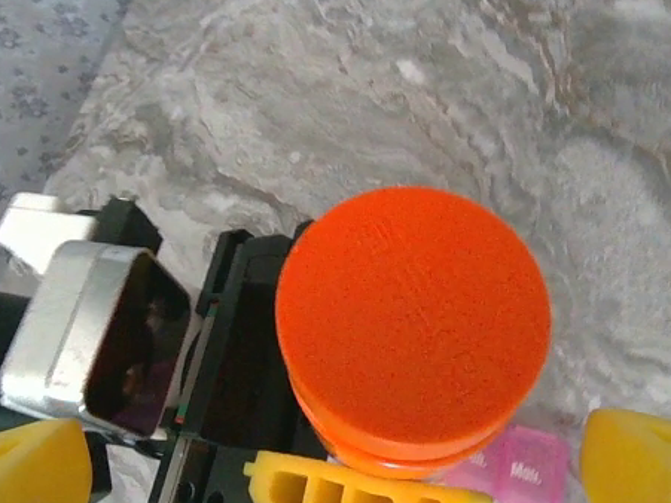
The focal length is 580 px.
| the cap @ <414, 319> to the spot at pixel <665, 45> straight line | 32.9 cm |
| the spot at pixel <177, 5> to the spot at pixel <390, 30> straight line | 30.5 cm |
| the spot at pixel <659, 273> to the spot at pixel <508, 290> straight line | 24.9 cm |
